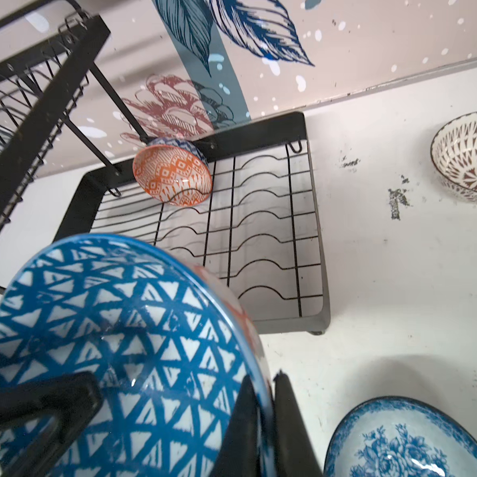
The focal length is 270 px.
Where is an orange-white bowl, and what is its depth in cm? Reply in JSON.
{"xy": [172, 175], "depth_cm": 44.2}
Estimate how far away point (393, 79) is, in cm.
49.4
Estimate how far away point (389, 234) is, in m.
0.34
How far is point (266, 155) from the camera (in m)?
0.44
